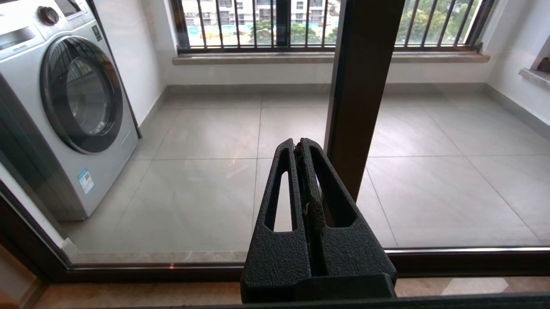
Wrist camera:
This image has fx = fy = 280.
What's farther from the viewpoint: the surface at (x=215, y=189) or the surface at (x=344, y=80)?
The surface at (x=215, y=189).
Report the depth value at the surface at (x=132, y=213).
~117.2 cm.
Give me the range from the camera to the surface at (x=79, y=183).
~116.1 cm.
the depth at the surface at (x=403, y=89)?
~193.5 cm.
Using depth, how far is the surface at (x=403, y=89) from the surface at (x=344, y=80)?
~162.0 cm.
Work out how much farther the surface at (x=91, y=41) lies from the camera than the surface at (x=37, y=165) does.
~16.2 cm.
